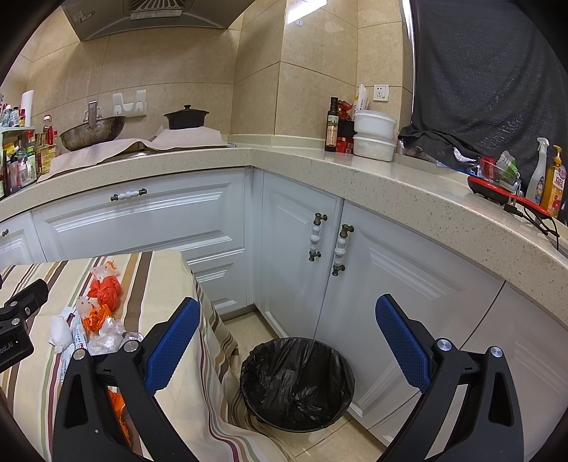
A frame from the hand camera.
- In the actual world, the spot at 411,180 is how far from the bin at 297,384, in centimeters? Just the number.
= 55.3
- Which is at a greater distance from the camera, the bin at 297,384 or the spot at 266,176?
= spot at 266,176
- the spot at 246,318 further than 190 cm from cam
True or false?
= False
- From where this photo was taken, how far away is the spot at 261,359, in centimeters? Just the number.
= 51.3
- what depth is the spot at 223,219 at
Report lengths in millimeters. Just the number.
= 744
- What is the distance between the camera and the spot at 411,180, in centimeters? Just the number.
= 33.9
